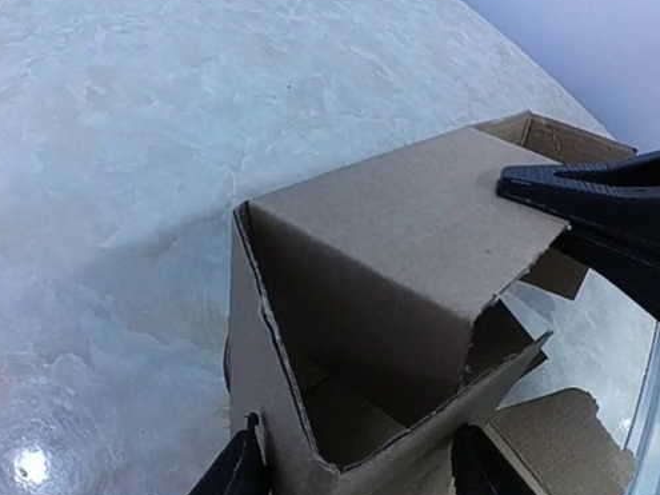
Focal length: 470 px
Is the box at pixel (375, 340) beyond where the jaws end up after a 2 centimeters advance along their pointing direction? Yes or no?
no
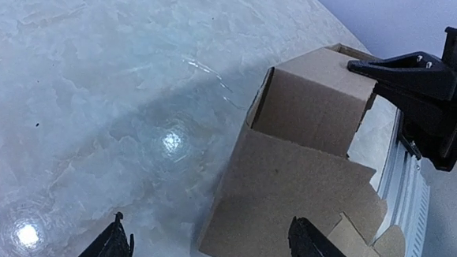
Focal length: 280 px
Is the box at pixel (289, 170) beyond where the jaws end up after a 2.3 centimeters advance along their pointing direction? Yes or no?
yes
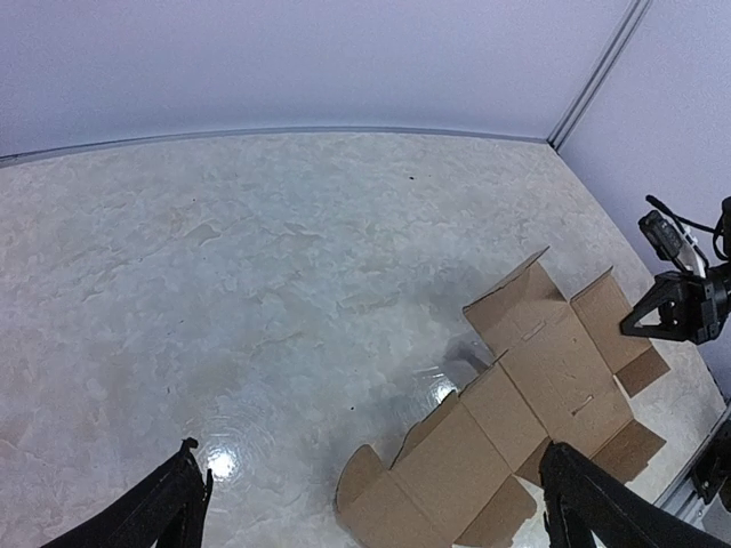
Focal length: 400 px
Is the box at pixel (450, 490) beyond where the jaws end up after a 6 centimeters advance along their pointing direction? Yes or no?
yes
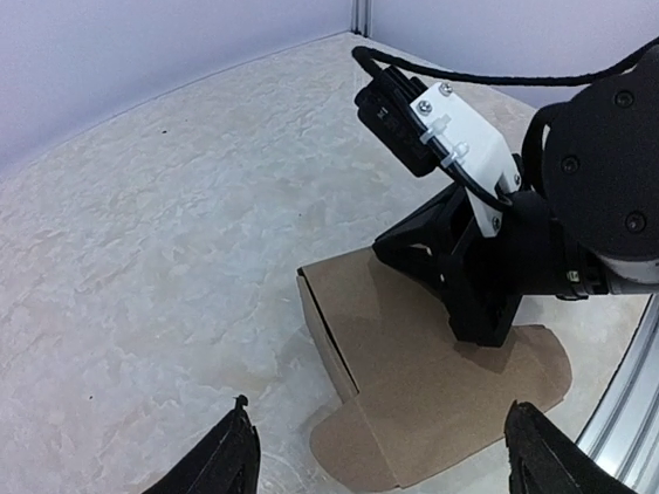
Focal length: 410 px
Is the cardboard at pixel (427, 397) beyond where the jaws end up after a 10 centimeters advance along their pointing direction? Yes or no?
no
